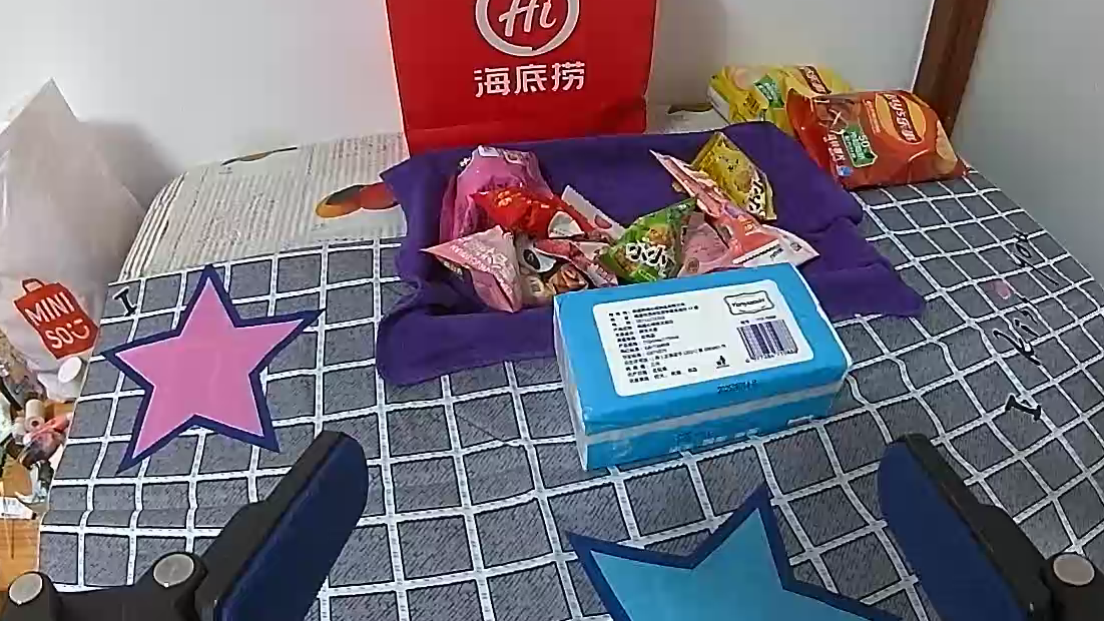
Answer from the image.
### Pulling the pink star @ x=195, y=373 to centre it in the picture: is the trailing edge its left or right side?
Left.

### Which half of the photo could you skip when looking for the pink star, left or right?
Right.

